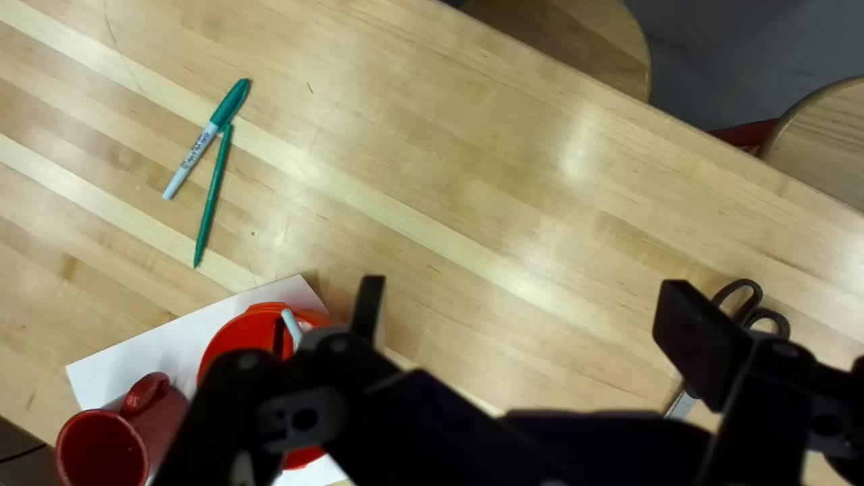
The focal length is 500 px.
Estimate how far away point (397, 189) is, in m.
0.46
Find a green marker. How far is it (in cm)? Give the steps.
Pixel: (229, 127)
Edge pixels: (195, 266), (230, 124)
Apparent size = sqrt((230 - 195)^2 + (266 - 124)^2) = 146 px
Physical size ≈ 14.4 cm
Distance = focal length * physical size / apparent size = 500 * 14.4 / 146 = 49.3 cm
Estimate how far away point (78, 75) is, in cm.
48.9
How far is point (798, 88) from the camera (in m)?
1.17
